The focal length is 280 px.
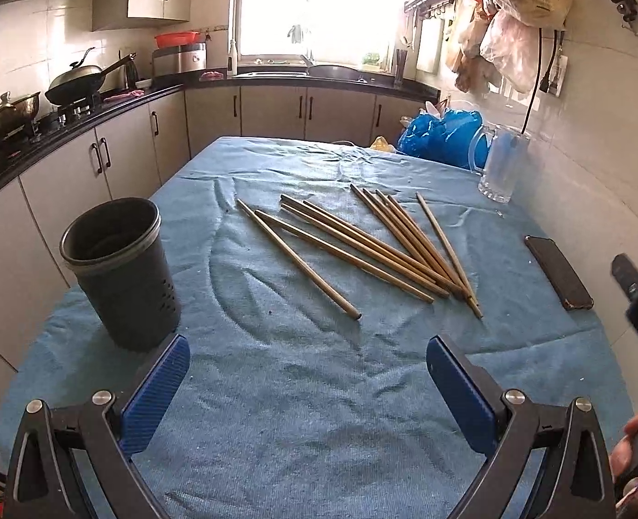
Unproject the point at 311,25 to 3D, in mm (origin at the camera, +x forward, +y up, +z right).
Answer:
(1502, 1661, -36)

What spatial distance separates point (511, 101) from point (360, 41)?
4.695 ft

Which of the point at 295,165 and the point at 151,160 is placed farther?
the point at 151,160

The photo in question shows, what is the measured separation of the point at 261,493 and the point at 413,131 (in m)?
0.973

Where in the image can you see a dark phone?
(560, 270)

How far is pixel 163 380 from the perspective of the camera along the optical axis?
83mm

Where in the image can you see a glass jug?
(501, 163)

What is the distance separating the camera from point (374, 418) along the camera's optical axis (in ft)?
0.588

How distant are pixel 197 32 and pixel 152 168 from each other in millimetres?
1139

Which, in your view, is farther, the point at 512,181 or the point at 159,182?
the point at 159,182

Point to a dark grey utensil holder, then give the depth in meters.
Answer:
(122, 273), 0.148 meters

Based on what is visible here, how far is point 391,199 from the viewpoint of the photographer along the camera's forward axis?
16.52 inches

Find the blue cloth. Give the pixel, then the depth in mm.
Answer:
[311, 407], 183 mm

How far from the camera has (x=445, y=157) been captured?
2.479 feet

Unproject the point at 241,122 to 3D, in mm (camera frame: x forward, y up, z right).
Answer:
(1429, 780, -438)

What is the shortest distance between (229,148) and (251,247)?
33.6 centimetres

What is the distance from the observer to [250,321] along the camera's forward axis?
23.5cm

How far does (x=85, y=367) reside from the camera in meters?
0.164

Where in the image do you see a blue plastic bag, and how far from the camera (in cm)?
(443, 132), 73.8 cm

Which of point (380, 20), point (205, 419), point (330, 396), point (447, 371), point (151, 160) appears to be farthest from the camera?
point (380, 20)

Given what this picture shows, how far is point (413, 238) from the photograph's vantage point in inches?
13.67

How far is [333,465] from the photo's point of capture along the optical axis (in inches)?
5.90
